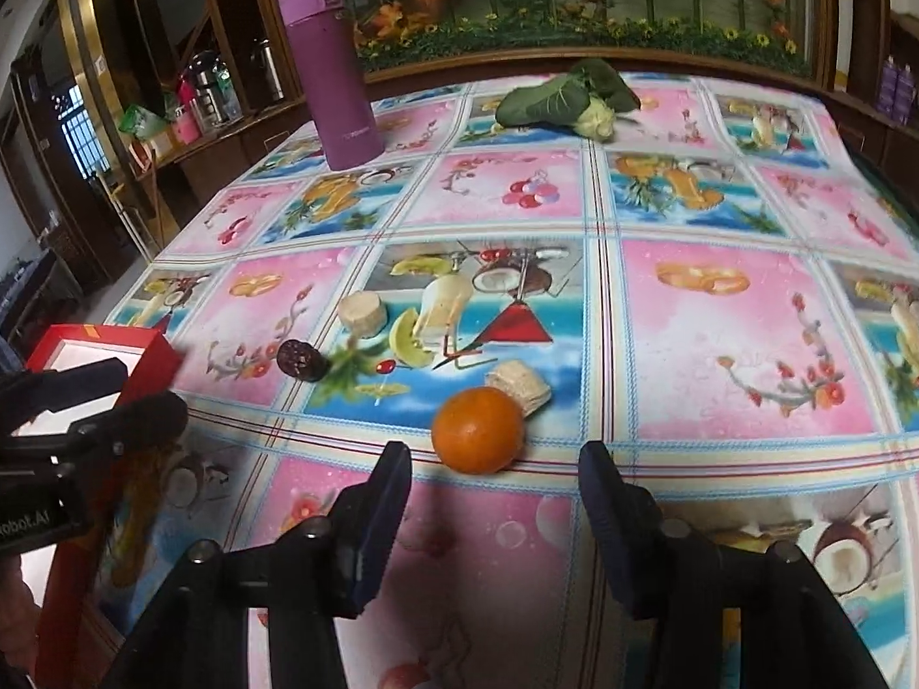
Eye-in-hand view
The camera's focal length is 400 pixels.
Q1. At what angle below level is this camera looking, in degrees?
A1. 47

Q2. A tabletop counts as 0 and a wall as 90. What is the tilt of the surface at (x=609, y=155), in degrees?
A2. 0

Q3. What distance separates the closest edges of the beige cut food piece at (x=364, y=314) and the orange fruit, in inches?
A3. 3.0

